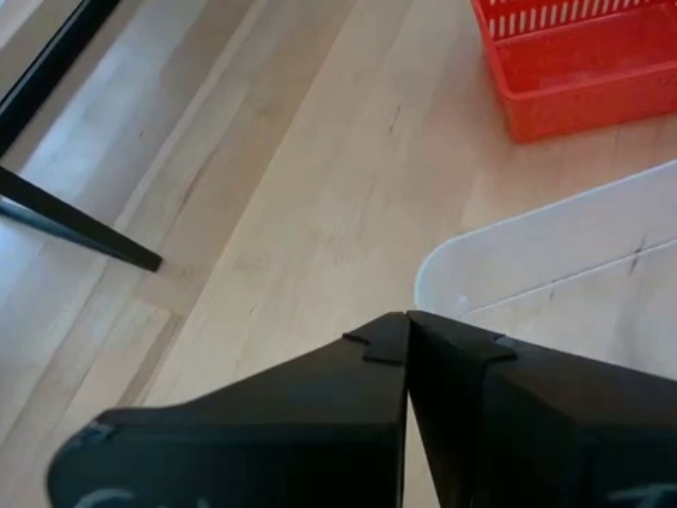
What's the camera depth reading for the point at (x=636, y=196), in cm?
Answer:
20.1 centimetres
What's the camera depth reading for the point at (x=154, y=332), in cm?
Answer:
28.1 centimetres
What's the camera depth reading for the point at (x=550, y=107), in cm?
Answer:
24.6 centimetres
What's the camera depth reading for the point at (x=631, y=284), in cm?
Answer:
23.6 centimetres
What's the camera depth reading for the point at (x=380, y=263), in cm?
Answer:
27.1 centimetres
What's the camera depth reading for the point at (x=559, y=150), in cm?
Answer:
28.1 centimetres
